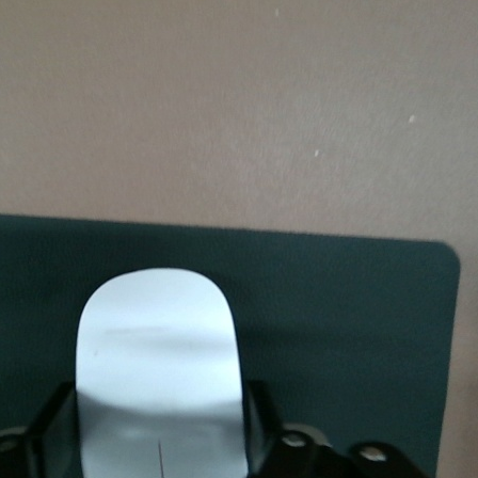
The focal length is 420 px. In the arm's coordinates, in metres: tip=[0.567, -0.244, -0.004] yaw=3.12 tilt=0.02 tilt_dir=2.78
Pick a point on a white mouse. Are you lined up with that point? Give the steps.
White mouse: at (158, 355)
Going straight down, the gripper lands at: (164, 398)
Gap right in the picture ~ -0.001 m
Gap up in the picture ~ 0.024 m
Picture right, in the arm's axes = (cos(yaw), sin(yaw)) = (cos(3.12), sin(3.12)) = (-1.000, 0.022)
Picture up, in the arm's axes = (-sin(yaw), cos(yaw)) = (-0.022, -1.000)
Move = gap right * picture right + gap up * picture up = -0.001 * (-1.000, 0.022) + 0.024 * (-0.022, -1.000) = (0.000, -0.024) m
New position = tip + move = (0.567, -0.244) + (0.000, -0.024) = (0.567, -0.268) m
Length of the move = sqrt(0.000**2 + (-0.024)**2) = 0.024 m
Lined up (within 0.02 m)? 0.024 >= 0.02, so no
